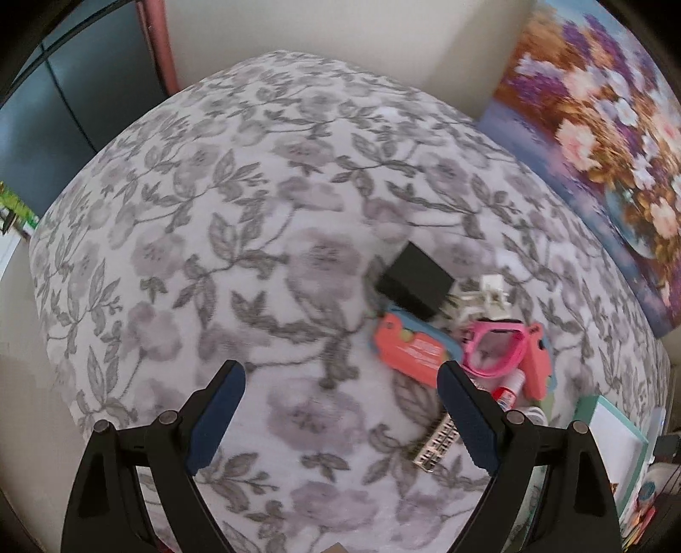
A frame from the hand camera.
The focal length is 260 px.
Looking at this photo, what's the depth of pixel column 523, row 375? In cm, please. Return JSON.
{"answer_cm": 18}

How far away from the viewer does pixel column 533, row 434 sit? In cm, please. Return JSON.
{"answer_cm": 6}

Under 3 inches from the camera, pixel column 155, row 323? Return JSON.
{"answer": false}

